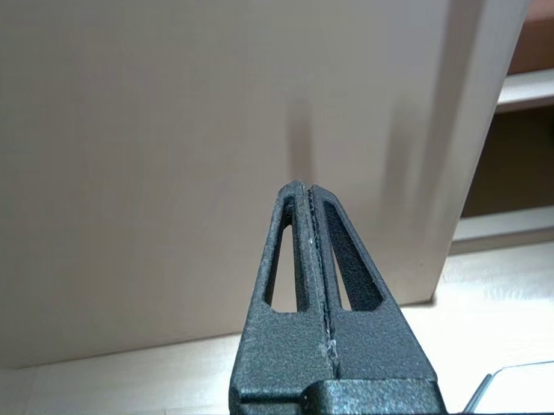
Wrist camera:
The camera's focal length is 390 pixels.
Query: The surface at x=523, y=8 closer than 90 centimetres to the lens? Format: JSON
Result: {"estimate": true}
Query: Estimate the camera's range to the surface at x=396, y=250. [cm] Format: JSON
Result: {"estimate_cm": 66.6}
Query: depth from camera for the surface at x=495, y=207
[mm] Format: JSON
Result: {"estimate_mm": 852}
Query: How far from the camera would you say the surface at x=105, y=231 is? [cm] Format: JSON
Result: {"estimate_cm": 54.8}
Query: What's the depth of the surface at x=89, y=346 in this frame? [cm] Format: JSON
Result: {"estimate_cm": 81.5}
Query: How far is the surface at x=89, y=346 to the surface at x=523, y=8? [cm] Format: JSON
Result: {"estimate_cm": 90.3}
